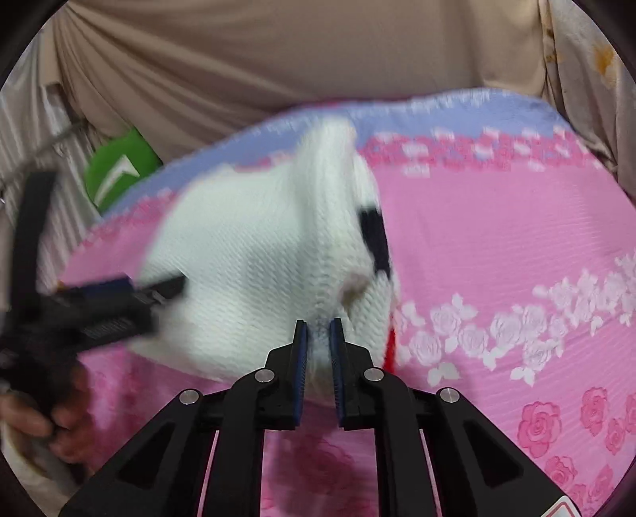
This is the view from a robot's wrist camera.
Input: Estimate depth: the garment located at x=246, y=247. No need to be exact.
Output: The garment located at x=246, y=247 sits about 16 cm away.
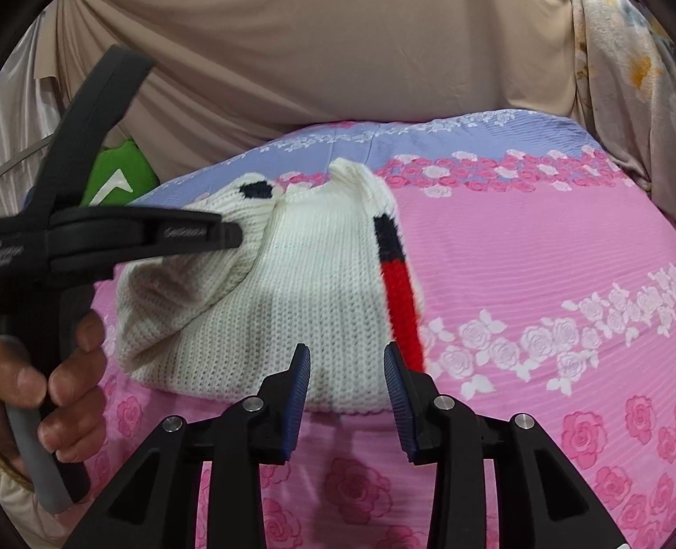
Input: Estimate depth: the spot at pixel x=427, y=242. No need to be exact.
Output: The spot at pixel x=427, y=242 sits about 24 cm away.
